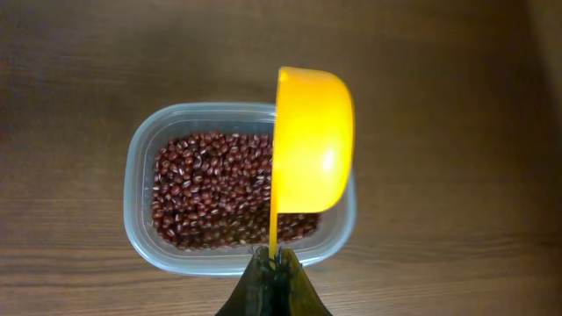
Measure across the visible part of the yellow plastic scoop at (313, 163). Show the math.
Physical size ≈ 3.0 cm
Opposite edges: (273, 162), (350, 165)
Apparent size = sqrt((350 - 273)^2 + (165 - 162)^2) = 77 px
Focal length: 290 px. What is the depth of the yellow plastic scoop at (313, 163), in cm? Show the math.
Depth = focal length * physical size / apparent size = 290 * 3.0 / 77 = 11.3 cm
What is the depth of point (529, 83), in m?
0.405
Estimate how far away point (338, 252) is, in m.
0.279
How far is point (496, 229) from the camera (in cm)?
32.9
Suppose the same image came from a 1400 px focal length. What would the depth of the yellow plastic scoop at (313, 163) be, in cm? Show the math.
Depth = focal length * physical size / apparent size = 1400 * 3.0 / 77 = 54.5 cm
